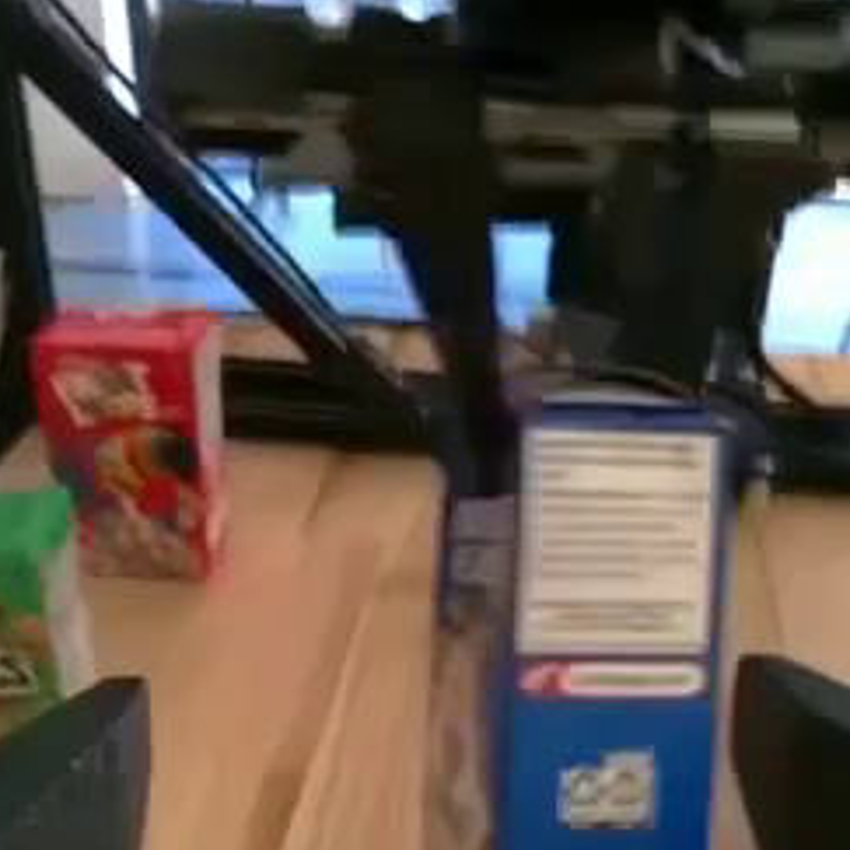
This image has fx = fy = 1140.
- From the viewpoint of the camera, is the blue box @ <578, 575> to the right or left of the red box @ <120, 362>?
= right
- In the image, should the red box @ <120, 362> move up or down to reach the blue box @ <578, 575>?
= down
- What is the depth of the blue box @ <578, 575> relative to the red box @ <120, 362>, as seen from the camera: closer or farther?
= closer
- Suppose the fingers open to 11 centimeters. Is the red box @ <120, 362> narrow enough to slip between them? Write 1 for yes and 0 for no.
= 1
